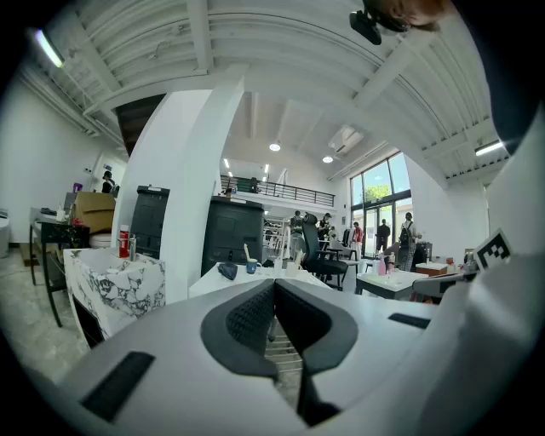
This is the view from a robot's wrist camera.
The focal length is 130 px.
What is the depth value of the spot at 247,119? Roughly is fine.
482 centimeters

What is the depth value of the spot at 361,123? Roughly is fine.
363 centimeters

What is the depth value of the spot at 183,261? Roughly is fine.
67 centimeters

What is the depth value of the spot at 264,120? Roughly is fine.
486 centimeters

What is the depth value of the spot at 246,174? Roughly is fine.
642 centimeters

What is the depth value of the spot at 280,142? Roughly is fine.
586 centimeters

